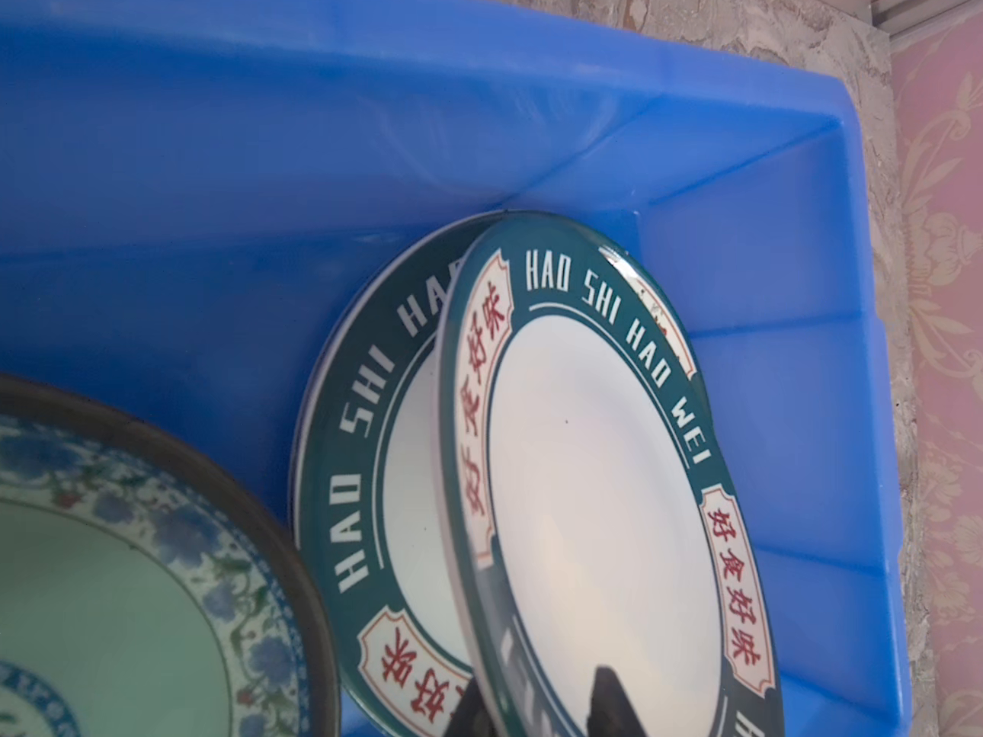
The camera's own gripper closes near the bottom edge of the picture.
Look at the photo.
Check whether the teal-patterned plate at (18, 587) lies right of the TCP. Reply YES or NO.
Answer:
NO.
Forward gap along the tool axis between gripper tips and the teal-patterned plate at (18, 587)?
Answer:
1.2 centimetres.
